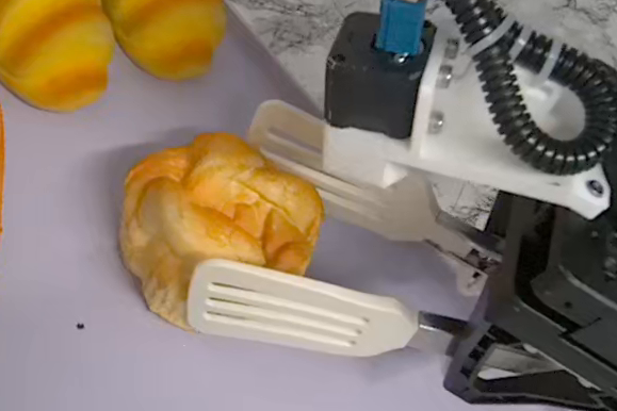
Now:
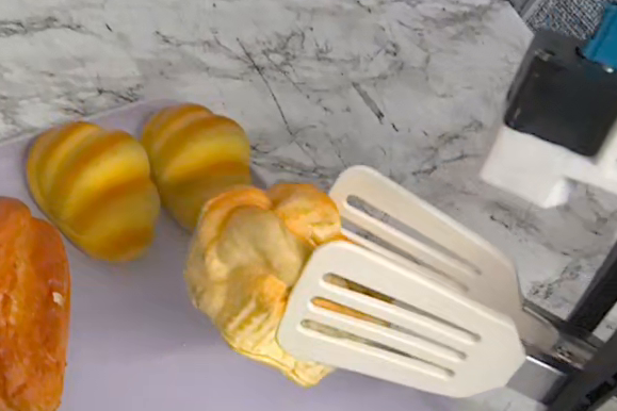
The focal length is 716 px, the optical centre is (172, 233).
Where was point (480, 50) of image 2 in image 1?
out of view
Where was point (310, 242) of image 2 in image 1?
moved
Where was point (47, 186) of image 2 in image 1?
out of view
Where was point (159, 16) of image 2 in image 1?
out of view
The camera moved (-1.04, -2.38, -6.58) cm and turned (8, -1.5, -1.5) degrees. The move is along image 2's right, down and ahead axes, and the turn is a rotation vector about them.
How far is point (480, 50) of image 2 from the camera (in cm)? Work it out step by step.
Same point in image 1: out of view, so can't triangulate
Estimated depth ~ 72.6 cm
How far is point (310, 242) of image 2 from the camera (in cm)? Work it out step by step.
Same point in image 1: it moved, so can't triangulate
Estimated depth ~ 27.4 cm
